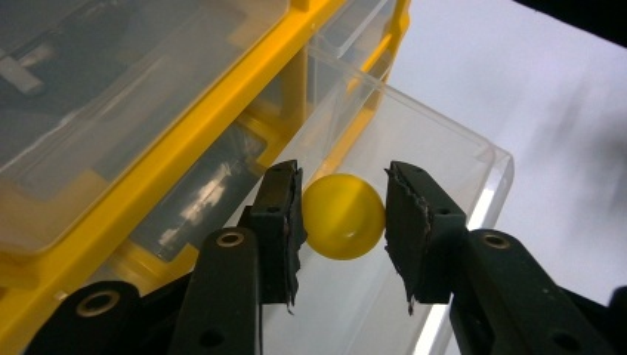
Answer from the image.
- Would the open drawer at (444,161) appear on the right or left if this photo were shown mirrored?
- left
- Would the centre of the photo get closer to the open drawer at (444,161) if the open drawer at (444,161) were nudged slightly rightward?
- no
